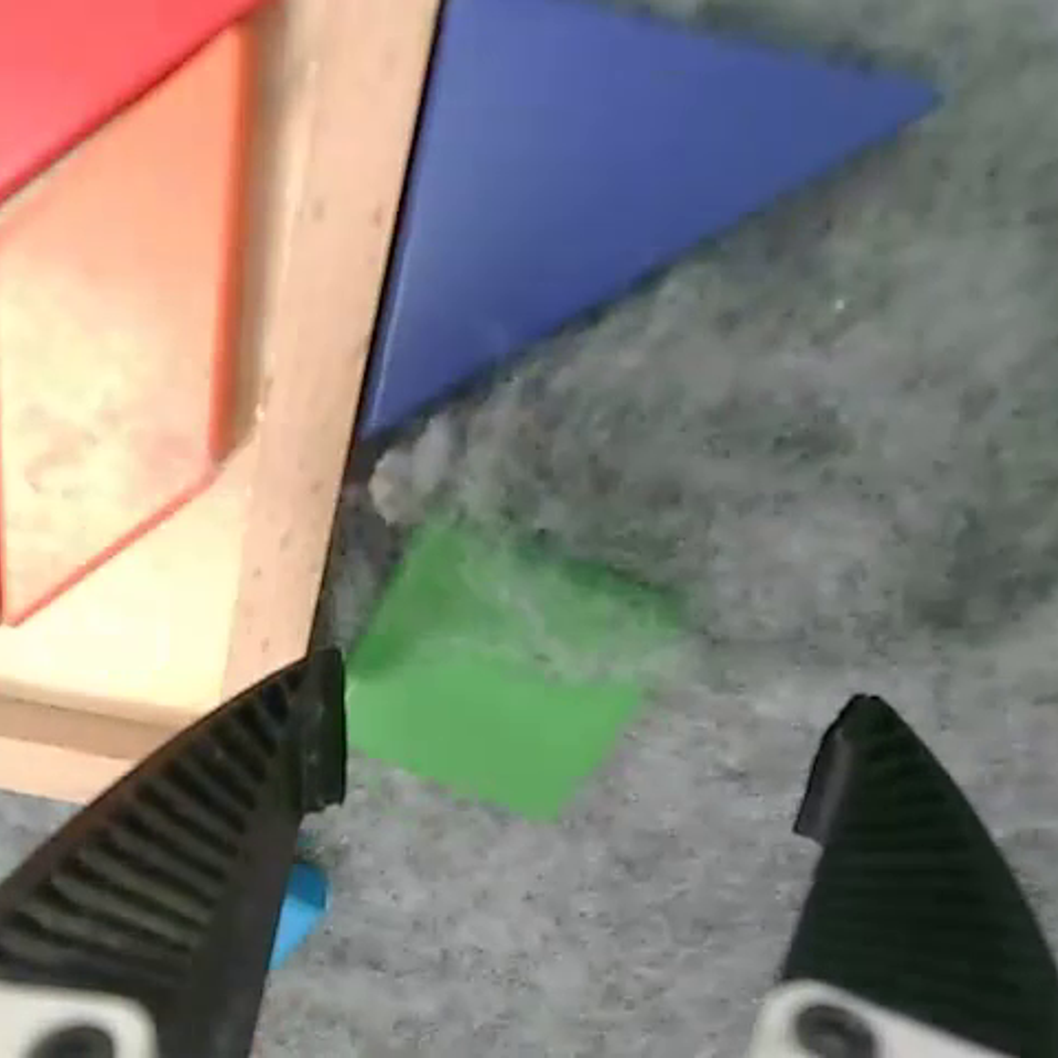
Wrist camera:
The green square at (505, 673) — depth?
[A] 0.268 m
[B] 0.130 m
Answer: B
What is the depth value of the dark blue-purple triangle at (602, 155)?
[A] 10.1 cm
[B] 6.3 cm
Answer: A
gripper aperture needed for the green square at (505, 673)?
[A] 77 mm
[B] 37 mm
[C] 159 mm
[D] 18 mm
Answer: B
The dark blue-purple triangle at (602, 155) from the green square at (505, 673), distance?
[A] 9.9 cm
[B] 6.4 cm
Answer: B
